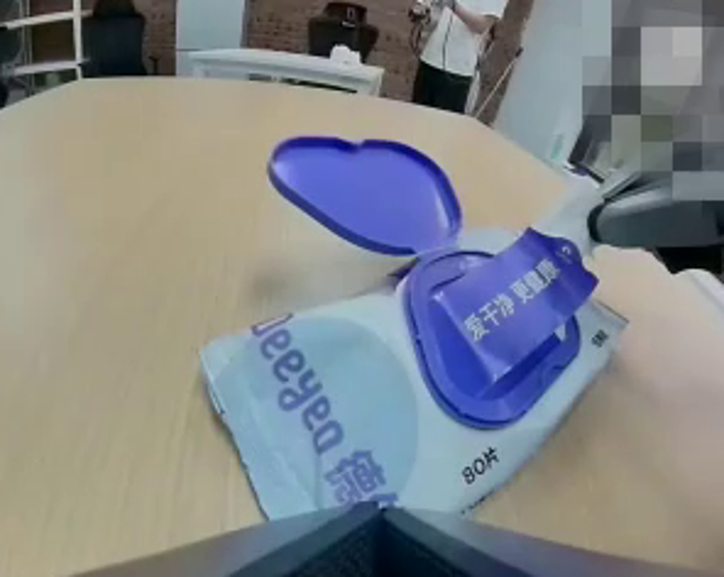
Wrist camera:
depth of point column 231, row 490: 12.2 cm
shallower of point column 140, row 28 and point column 673, row 375: point column 673, row 375
point column 150, row 179 distance from viewpoint: 32.2 cm
point column 524, row 40 distance from viewpoint: 335.3 cm
